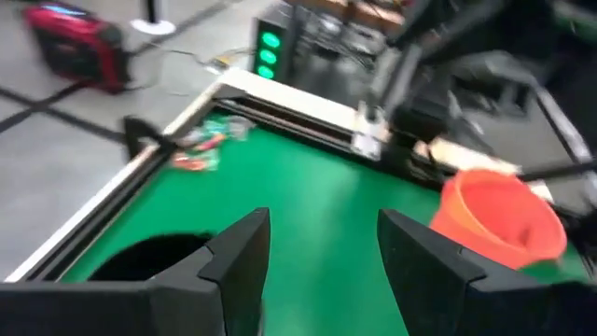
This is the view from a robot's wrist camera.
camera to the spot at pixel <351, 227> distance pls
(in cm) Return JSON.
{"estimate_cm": 46}
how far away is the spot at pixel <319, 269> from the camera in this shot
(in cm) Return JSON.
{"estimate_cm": 41}
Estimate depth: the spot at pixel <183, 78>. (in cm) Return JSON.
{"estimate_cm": 212}
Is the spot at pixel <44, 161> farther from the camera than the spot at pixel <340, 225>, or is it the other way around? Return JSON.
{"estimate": "spot at pixel <44, 161>"}
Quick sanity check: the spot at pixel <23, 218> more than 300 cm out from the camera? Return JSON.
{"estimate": false}
